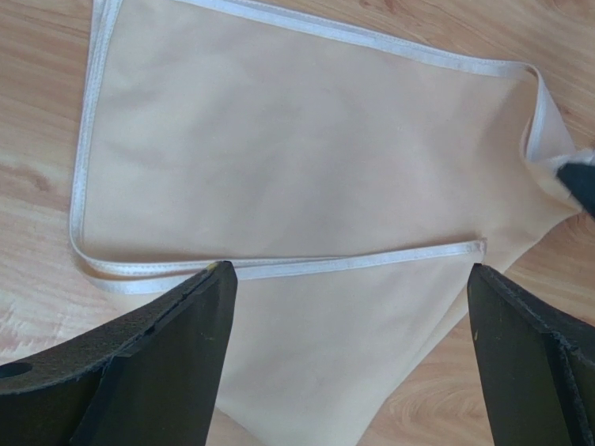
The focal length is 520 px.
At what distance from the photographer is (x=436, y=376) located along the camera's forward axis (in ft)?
1.298

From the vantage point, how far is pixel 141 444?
89 millimetres

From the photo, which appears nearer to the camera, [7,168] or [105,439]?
[105,439]

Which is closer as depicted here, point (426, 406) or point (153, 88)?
point (153, 88)

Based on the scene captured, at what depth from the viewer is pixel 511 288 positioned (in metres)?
0.116

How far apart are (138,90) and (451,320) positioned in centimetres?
28.1

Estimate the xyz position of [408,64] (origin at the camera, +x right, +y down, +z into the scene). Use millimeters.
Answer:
(85, -121, 383)

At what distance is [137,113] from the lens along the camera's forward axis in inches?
13.18

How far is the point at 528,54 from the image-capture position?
1.355 ft

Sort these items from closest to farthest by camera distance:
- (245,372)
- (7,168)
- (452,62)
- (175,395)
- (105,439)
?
(105,439) → (175,395) → (7,168) → (245,372) → (452,62)

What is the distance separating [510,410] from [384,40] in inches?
12.80

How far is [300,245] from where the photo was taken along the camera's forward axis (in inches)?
14.36

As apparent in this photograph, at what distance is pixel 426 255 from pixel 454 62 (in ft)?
0.507

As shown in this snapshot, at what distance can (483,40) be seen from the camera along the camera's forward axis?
15.78 inches

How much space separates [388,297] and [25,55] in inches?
11.17

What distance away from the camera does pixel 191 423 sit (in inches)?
4.48

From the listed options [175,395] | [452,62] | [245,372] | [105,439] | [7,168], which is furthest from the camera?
[452,62]

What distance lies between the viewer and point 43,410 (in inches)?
2.44

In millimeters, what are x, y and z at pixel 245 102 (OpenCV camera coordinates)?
(-34, -82, 352)

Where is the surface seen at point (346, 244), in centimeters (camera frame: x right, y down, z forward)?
(3.7, 1.6, 37.4)

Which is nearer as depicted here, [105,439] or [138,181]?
[105,439]

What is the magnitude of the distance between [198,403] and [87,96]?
0.261 meters

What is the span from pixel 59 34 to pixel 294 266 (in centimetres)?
20.7
